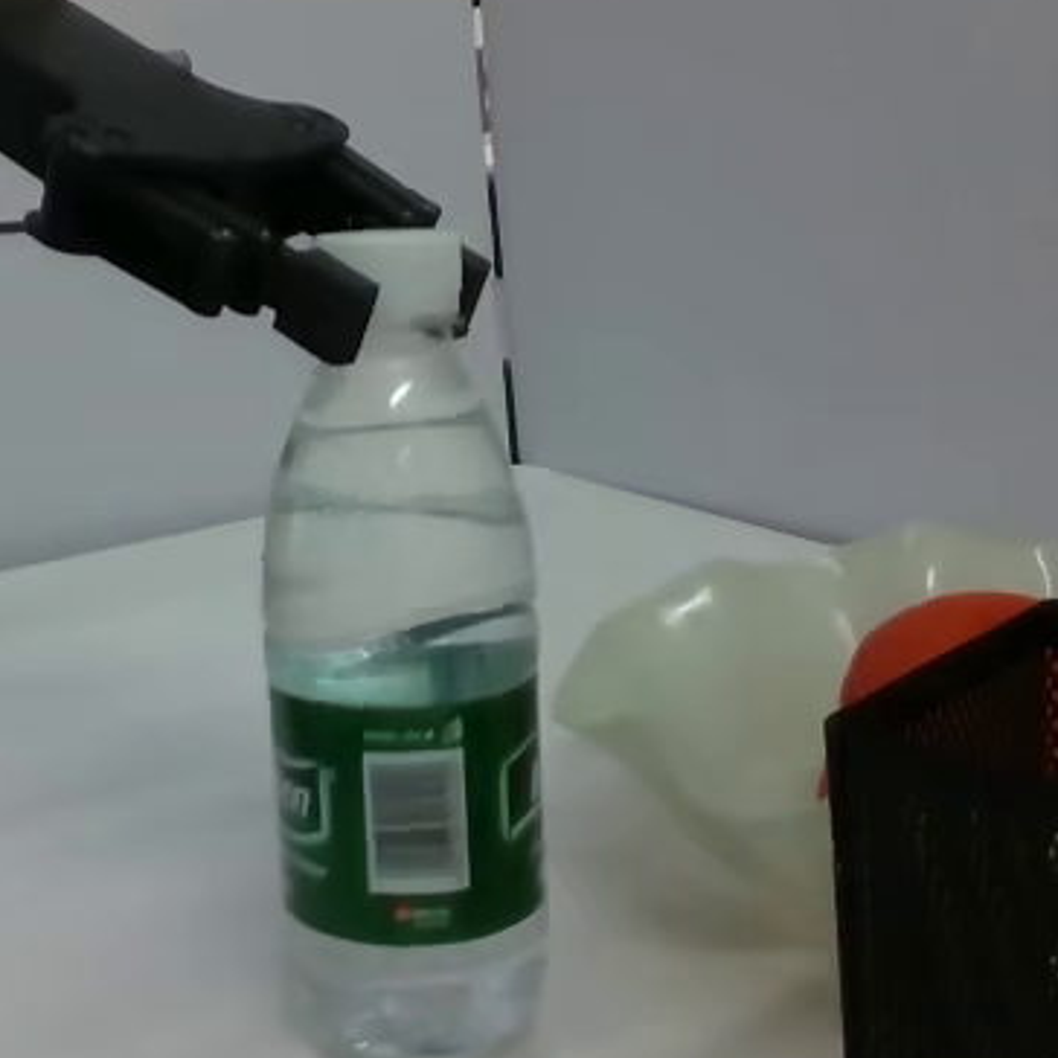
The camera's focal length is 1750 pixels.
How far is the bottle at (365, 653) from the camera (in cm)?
38.0
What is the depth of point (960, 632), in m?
0.426
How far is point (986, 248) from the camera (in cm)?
65.1
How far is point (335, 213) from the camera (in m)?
0.404
